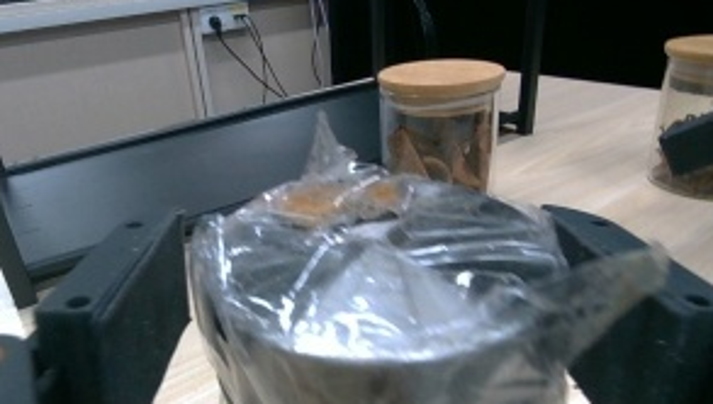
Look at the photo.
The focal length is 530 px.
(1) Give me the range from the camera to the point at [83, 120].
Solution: ~156.8 centimeters
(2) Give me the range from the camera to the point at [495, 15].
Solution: ~135.2 centimeters
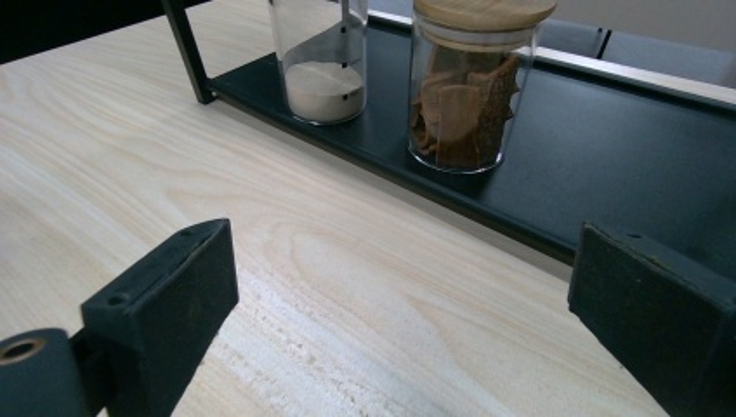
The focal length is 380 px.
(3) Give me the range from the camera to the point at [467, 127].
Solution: ~20.3 centimeters
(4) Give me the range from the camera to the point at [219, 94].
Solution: ~28.5 centimeters
